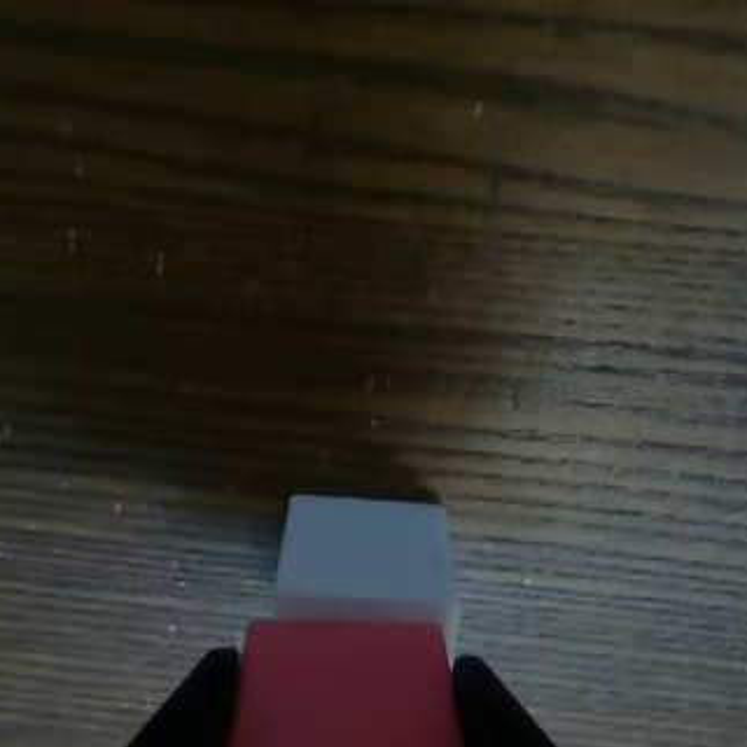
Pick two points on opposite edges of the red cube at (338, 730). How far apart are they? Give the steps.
Real span ≈ 2.4 cm
Edges: (232, 730), (458, 730)
Span in the image = 458 − 232 = 226 px
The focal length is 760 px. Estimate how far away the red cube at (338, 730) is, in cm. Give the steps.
Distance = focal length × real span ÷ span in the image = 760 × 2.4 ÷ 226 = 8.1 cm
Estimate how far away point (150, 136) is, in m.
0.104
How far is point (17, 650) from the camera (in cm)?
14.3
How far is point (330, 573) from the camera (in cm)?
10.8
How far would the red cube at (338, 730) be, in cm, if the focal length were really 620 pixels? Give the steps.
Distance = focal length × real span ÷ span in the image = 620 × 2.4 ÷ 226 = 6.6 cm
